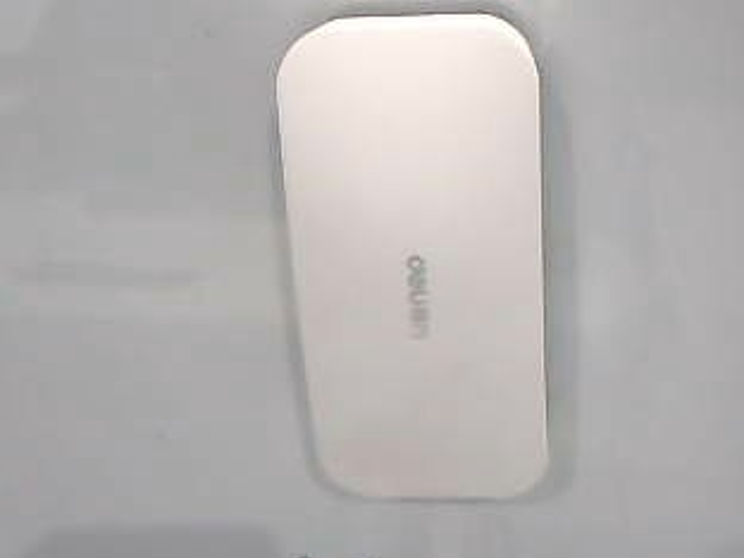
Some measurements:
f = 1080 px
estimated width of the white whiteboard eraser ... 0.06 m
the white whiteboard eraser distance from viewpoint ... 0.25 m
